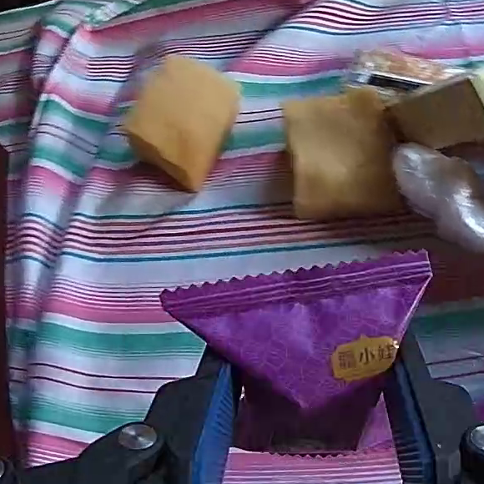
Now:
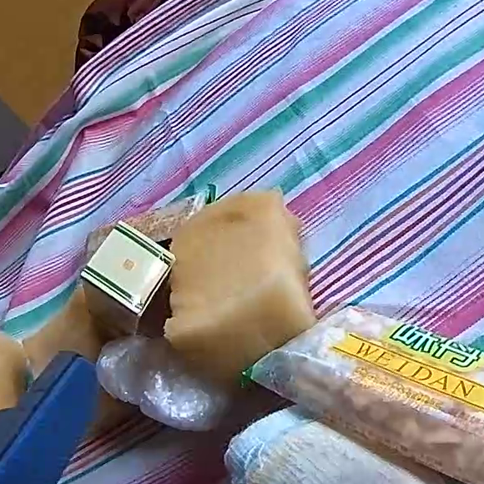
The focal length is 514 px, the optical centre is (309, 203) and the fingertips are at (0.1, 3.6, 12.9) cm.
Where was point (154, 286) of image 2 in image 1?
out of view
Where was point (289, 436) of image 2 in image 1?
out of view
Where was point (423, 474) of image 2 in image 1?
out of view
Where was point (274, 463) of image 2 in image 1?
out of view
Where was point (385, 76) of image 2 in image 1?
out of view
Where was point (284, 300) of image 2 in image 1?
out of view
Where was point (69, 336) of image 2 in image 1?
[349, 122]
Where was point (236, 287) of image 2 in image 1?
out of view
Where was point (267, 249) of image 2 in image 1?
out of view
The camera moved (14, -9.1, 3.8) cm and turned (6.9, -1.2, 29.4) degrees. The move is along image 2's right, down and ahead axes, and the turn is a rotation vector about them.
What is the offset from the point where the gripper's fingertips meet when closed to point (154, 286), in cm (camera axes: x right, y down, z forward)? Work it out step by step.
Match in image 1: out of view, so can't triangulate
Depth by eye: about 20.1 cm
Right of the camera: about -6.3 cm
Down from the camera: about 3.4 cm
From the fingertips = (right, down, depth) - fingertips = (-6.3, 3.4, 20.1) - (0.1, 3.6, 12.9) = (-6.4, -0.2, 7.2) cm
Is that point where the fingertips would close? no
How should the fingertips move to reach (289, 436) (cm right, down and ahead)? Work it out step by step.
Match in image 1: out of view, so can't triangulate
Depth by eye: about 15.2 cm
Right of the camera: about -0.7 cm
Down from the camera: about 7.4 cm
From the fingertips = (right, down, depth) - fingertips = (-0.7, 7.4, 15.2) - (0.1, 3.6, 12.9) = (-0.8, 3.8, 2.3) cm
Is that point where the fingertips would close? no
